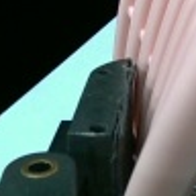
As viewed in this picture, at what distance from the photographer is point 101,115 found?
3.22 inches

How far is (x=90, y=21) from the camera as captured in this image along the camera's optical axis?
4.502ft

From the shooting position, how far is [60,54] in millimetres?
1349

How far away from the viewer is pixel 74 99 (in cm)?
44.7

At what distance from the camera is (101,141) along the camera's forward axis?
7.4 centimetres

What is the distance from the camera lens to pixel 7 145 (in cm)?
45.9

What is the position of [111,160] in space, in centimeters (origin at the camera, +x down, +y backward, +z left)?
(1.0, -7.4, -0.2)

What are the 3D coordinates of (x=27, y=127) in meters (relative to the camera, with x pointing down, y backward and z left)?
(0.029, -0.462, 0.068)

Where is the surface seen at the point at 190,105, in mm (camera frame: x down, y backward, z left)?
(1, -50, -11)

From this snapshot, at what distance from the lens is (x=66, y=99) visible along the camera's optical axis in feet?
1.50

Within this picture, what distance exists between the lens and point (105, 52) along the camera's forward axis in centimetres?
48.3

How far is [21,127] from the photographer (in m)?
0.47
